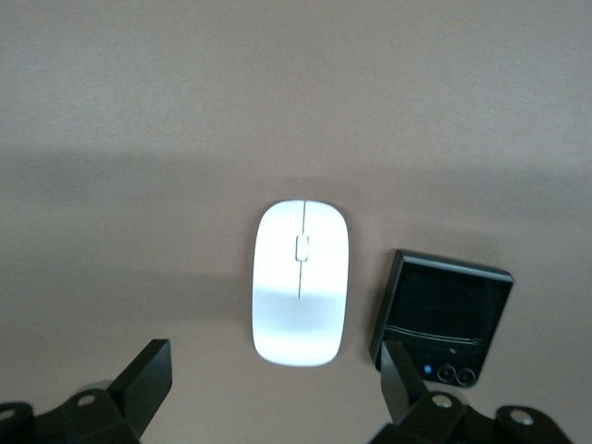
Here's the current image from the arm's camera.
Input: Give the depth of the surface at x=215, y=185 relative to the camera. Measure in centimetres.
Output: Roughly 22.8 cm.
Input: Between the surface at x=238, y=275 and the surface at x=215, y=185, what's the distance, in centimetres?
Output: Approximately 6.1 cm.
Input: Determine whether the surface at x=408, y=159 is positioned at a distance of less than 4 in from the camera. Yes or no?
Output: no
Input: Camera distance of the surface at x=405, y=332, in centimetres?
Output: Depth: 23.0 cm.
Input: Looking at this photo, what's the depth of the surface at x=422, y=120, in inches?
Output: Close to 8.5 in.
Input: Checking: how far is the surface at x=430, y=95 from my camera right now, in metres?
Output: That's 0.212 m.
